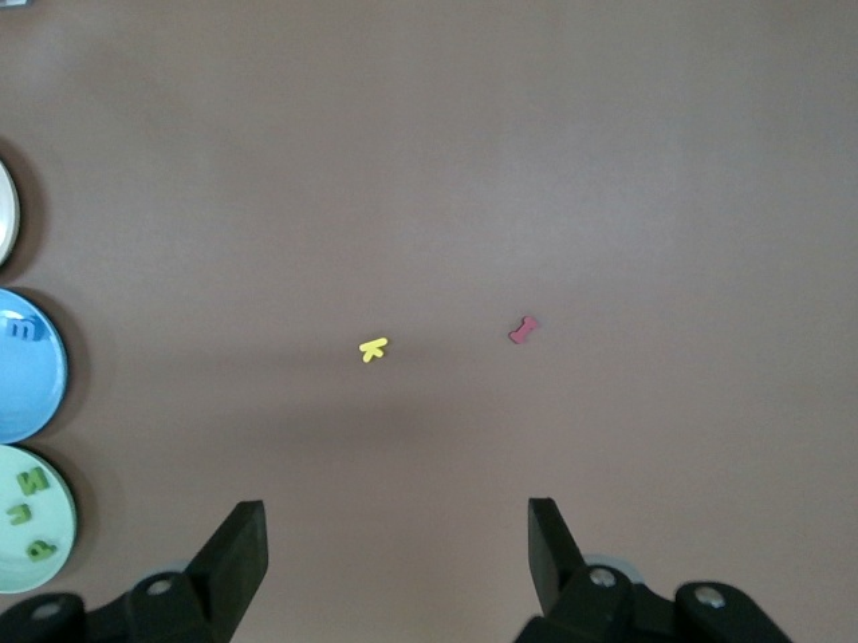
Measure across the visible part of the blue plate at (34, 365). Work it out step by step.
Physical size ≈ 16.0 cm
Edge pixels: (33, 306), (33, 433)
Size in pixels = 433 - 306 = 127 px
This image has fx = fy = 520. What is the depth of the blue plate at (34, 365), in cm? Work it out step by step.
Depth = focal length × physical size / size in pixels = 520 × 16.0 / 127 = 65.5 cm
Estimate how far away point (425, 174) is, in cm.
58.8
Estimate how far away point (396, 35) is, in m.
0.574
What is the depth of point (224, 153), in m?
0.605
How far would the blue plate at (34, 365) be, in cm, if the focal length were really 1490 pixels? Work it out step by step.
Depth = focal length × physical size / size in pixels = 1490 × 16.0 / 127 = 187.7 cm
